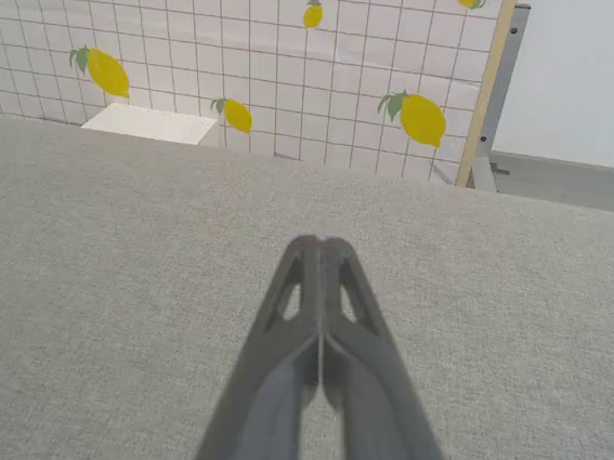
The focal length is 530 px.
Now find how far the spot at [484, 100] is from the spot at [503, 343].
a: 228 centimetres b: 124 centimetres c: 67 centimetres
c
Give me the range from the camera to the spot at [108, 103].
a: 59 centimetres b: 103 centimetres
b
Tell me how far into the scene the spot at [534, 102] sits, measured from the camera.
a: 221 centimetres b: 49 centimetres c: 104 centimetres
c
Which of the two, the spot at [206, 260] or the spot at [609, 68], is further from the camera?
a: the spot at [609, 68] b: the spot at [206, 260]
a
Is the spot at [484, 100] less than 70 centimetres away from where the picture was taken?
a: Yes b: No
b
